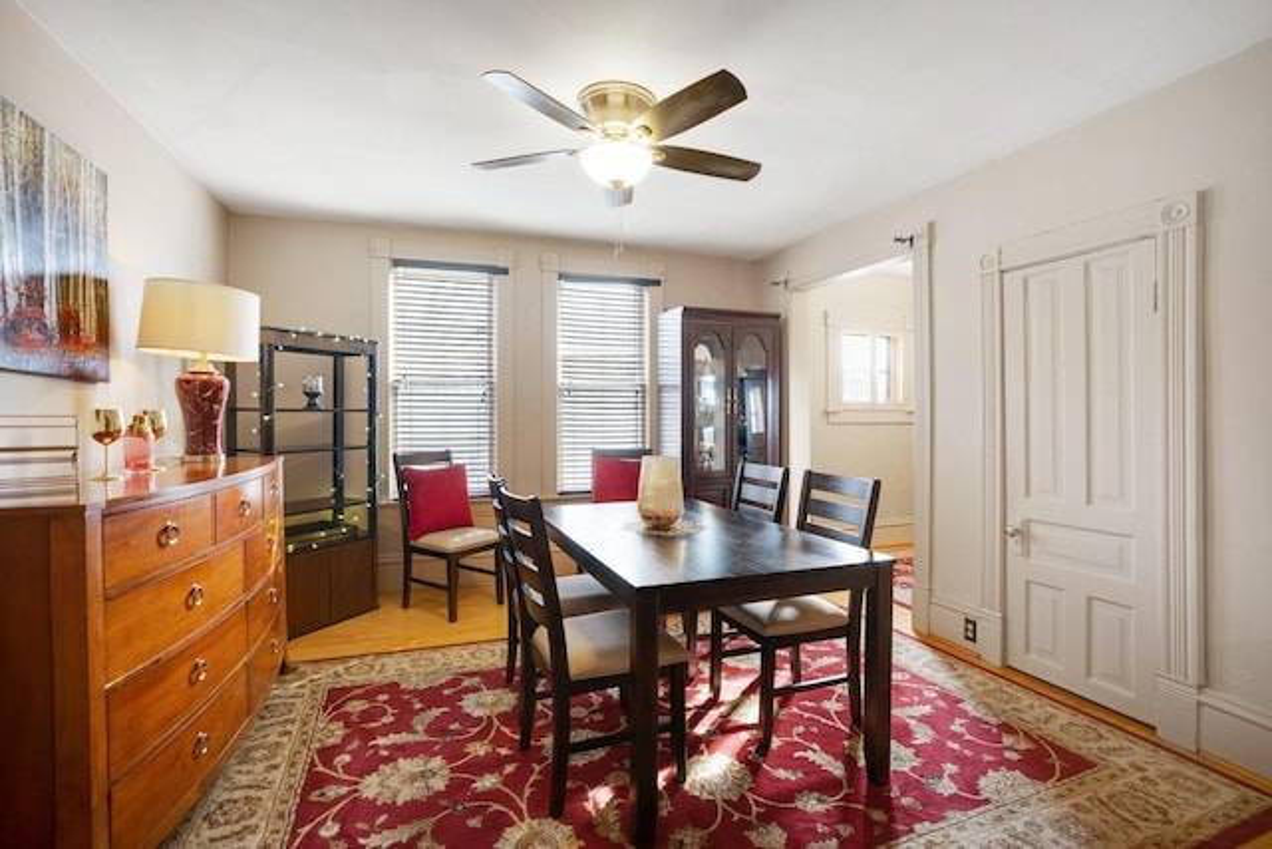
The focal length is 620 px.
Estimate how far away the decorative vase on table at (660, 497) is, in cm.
239.8
